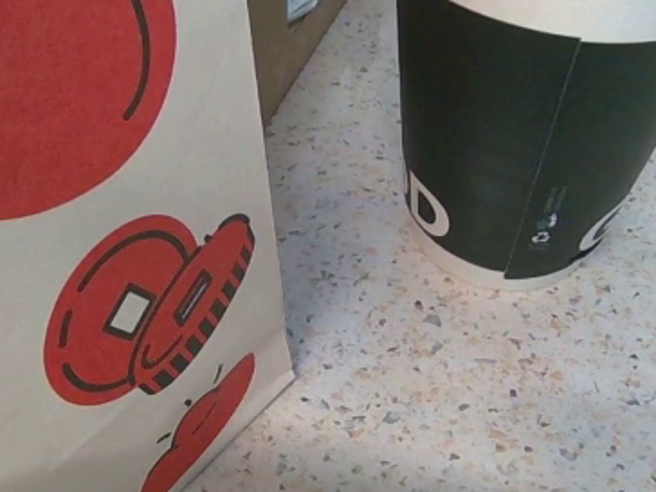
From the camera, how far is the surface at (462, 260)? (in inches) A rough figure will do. 8 inches.
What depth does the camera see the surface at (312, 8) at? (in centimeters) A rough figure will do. 28 centimeters.
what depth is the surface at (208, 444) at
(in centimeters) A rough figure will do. 17 centimeters.
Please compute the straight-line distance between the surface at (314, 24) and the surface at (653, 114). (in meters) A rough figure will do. 0.16 meters.
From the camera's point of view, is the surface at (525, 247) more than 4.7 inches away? Yes.
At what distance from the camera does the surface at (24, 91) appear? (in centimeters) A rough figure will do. 9 centimeters.
